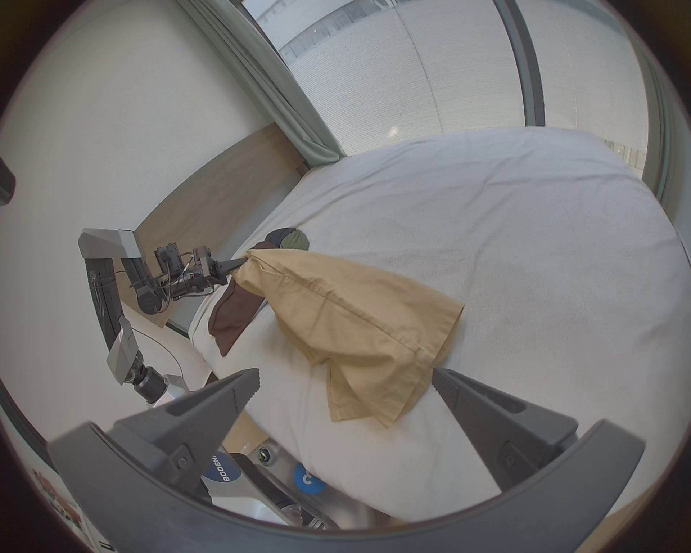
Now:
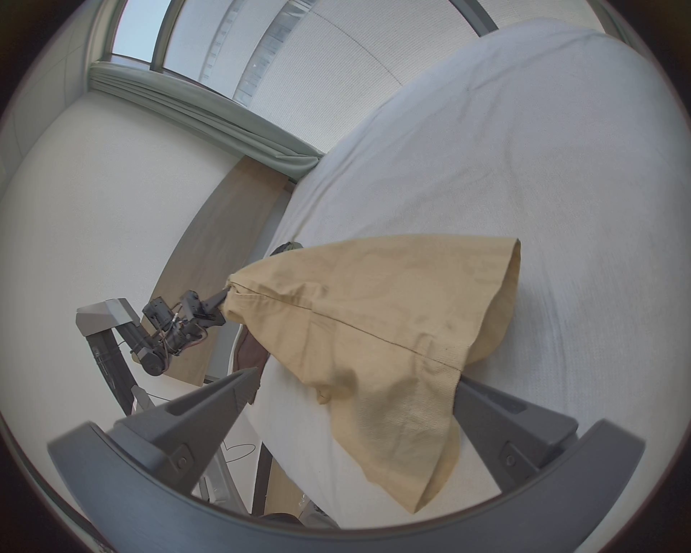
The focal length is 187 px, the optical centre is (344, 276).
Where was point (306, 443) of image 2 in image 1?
[284, 393]
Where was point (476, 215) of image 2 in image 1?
[442, 281]
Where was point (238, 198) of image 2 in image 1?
[253, 161]
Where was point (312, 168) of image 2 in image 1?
[330, 163]
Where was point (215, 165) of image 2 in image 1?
[243, 120]
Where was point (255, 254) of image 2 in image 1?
[251, 219]
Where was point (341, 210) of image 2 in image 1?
[352, 226]
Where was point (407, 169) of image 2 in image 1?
[414, 224]
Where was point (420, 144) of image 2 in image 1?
[431, 208]
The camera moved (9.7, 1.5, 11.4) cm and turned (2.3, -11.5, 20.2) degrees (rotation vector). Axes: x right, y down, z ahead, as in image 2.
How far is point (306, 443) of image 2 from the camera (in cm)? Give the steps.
In image 1: (284, 393)
Lens distortion: too large to triangulate
Depth by eye ≈ 23.1 cm
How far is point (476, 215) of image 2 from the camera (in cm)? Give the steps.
In image 1: (442, 281)
Lens distortion: too large to triangulate
Depth by eye ≈ 17.8 cm
